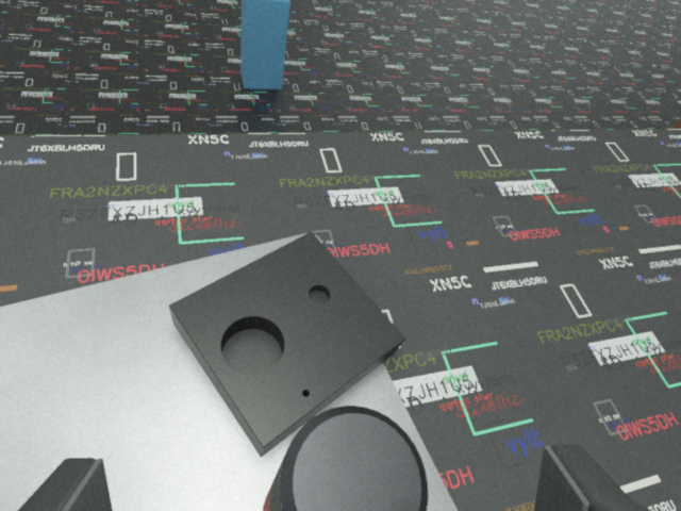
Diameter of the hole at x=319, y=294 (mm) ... 16 millimeters
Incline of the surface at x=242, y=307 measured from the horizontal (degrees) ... 0 degrees
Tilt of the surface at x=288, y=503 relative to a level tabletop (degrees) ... 45 degrees
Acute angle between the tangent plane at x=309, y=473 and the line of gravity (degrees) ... 90 degrees
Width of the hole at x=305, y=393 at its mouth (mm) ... 5 millimeters
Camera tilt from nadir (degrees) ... 37 degrees
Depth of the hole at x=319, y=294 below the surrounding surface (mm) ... 8 millimeters
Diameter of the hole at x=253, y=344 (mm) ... 40 millimeters
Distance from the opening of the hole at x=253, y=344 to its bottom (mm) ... 20 millimeters
